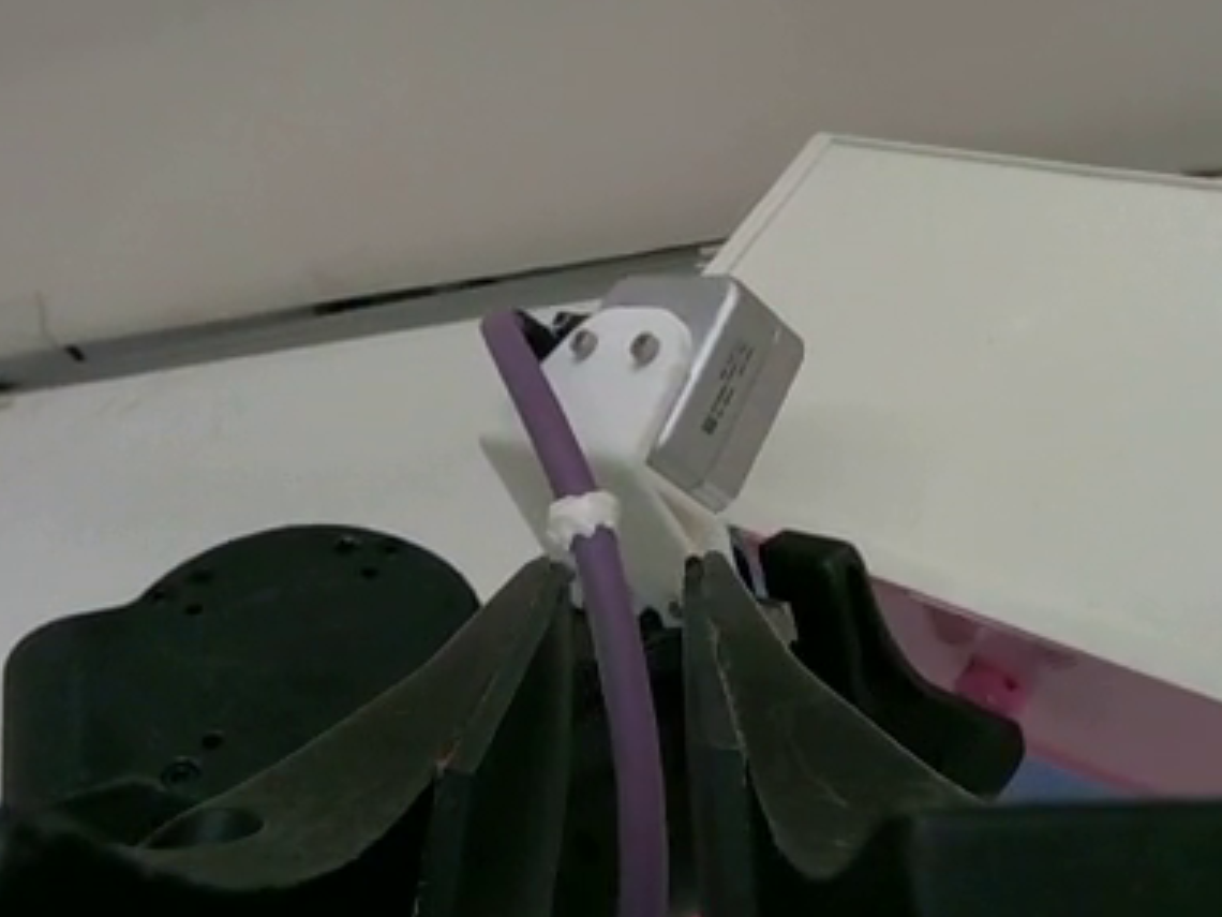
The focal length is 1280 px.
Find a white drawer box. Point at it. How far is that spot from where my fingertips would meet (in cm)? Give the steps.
Where the fingertips would meet: pixel (627, 583), depth ≈ 14.9 cm
White drawer box: pixel (1127, 426), depth ≈ 34.5 cm
Forward = object depth - fingertip depth = 34.5 - 14.9 = 19.6 cm
Right of the fingertips ≈ 12.9 cm
Down from the fingertips ≈ -1.7 cm
Total distance = √(forward² + right² + down²) = √(19.6² + 12.9² + (-1.7)²) = 23.5 cm
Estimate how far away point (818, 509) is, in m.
0.365
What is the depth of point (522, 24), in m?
0.667
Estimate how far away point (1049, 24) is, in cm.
61.8
